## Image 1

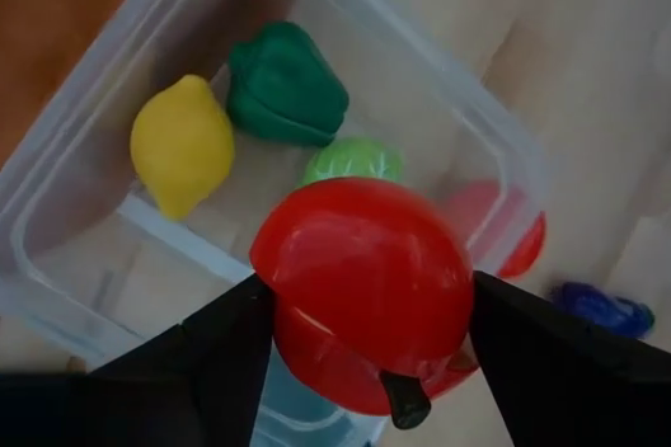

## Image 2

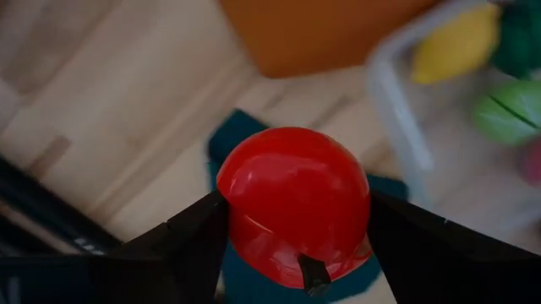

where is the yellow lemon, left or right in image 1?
left
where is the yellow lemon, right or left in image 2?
right
